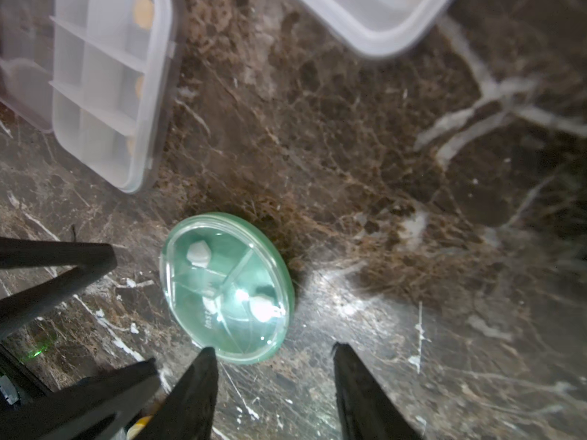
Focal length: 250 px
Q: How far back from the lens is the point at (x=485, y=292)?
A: 100mm
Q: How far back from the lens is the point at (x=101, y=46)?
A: 103mm
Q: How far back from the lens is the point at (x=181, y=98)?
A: 119mm
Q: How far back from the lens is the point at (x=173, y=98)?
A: 117mm
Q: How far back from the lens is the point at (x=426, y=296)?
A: 107mm
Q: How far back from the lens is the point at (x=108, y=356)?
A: 210mm
